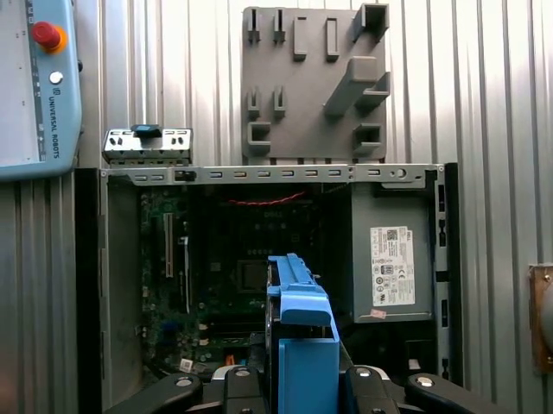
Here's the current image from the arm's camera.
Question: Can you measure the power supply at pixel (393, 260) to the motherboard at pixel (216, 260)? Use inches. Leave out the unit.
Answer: 9.3

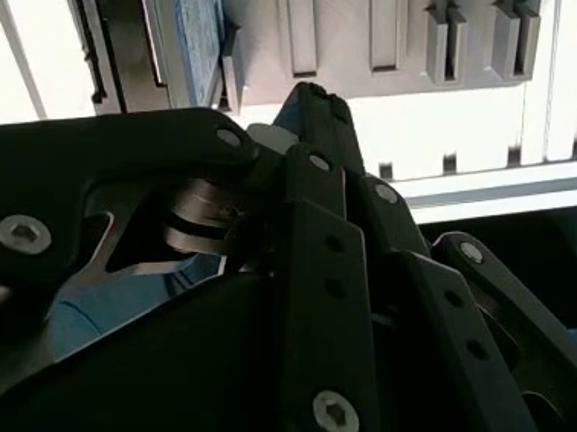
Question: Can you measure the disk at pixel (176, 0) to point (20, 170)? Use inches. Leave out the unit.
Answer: 5.0

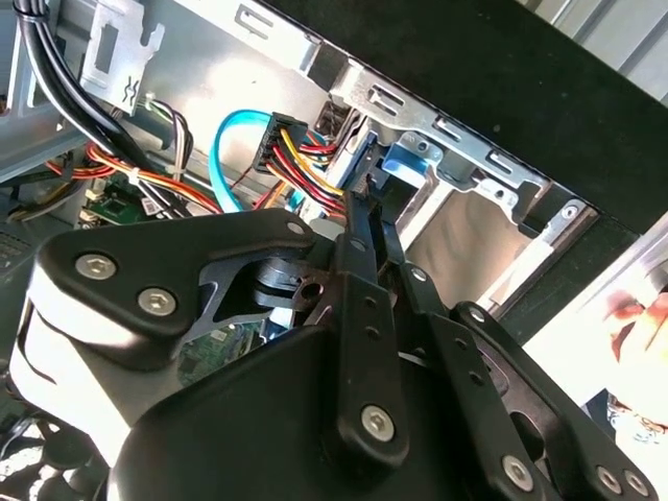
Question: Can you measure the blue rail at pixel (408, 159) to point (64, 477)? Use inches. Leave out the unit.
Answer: 14.1

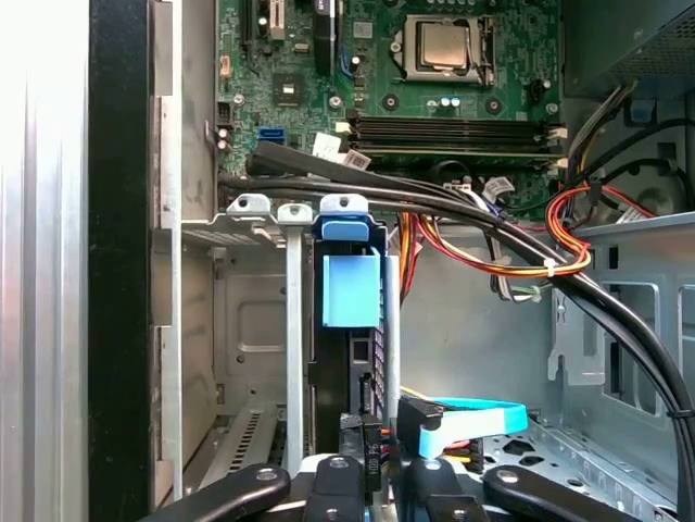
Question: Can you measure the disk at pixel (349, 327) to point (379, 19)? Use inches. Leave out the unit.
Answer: 9.6

